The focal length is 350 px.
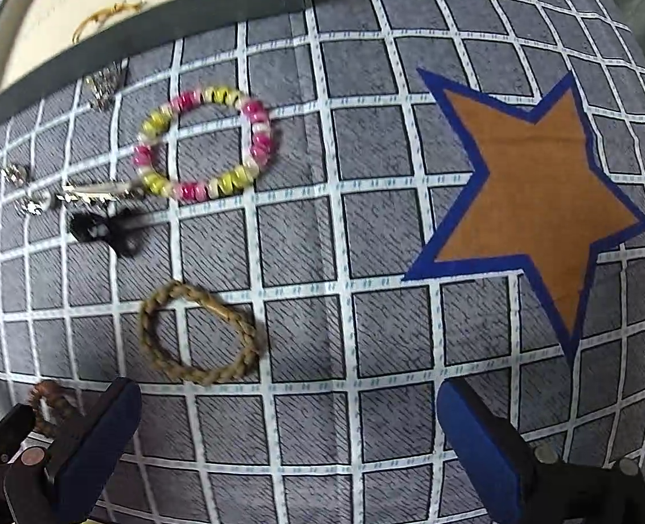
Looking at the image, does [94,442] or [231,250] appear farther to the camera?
[231,250]

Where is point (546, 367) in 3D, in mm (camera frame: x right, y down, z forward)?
(113, 50, 143)

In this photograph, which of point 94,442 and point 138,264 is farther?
point 138,264

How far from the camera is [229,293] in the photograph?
0.514 ft

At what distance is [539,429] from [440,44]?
209 millimetres

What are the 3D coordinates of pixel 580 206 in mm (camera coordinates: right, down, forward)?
(138, -31, 147)

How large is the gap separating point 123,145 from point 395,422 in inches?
8.01

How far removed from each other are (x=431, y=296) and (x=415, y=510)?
11.2cm

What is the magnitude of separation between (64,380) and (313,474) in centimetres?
15.8

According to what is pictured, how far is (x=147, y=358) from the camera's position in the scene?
0.158 meters

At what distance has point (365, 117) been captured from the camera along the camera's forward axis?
15.7cm

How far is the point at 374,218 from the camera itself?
153mm

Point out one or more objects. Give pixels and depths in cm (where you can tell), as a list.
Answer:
- black hair clip (107, 232): 15.8 cm
- gold chain (104, 15)
- pink-and-yellow bead bracelet (206, 144)
- braided tan ring (198, 334)
- brown star (537, 184): 15.0 cm

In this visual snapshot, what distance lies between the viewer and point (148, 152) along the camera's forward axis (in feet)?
0.535

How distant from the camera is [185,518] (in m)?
0.151

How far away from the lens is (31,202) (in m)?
0.171

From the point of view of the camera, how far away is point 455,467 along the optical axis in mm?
143

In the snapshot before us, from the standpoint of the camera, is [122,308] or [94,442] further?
[122,308]
